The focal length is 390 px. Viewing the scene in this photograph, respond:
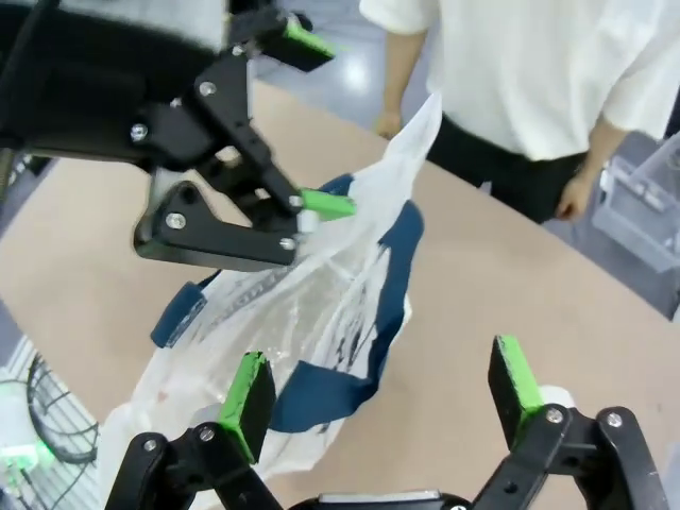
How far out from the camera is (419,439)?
42.5 cm

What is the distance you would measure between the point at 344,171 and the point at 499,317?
0.315 m

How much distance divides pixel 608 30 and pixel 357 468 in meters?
0.609

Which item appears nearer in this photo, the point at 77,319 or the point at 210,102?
the point at 210,102

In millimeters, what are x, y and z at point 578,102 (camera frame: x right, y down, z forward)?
(325, -223, 437)

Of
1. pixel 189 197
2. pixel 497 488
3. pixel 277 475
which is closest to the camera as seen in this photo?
pixel 497 488

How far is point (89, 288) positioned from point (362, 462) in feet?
1.466

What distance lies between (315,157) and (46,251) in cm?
47.5

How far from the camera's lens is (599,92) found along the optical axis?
0.412 metres

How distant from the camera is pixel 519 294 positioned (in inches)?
20.18

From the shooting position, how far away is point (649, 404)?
44.4 centimetres

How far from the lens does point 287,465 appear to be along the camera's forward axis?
402 mm

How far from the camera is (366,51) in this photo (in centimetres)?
211.9

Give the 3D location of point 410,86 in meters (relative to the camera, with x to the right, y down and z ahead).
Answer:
(0.369, -0.991, 1.998)

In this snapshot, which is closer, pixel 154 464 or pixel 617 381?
pixel 154 464

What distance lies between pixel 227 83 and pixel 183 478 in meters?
0.149

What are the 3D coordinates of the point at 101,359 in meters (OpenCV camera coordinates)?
(-0.331, 0.132, 0.442)

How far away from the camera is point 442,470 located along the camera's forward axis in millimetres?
409

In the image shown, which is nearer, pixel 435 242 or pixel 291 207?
pixel 291 207

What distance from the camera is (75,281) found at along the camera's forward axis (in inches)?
19.03

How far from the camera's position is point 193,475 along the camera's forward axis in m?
0.086

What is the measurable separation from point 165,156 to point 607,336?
607 mm

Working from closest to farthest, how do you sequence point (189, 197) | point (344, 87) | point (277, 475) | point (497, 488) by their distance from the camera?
point (497, 488) → point (189, 197) → point (277, 475) → point (344, 87)
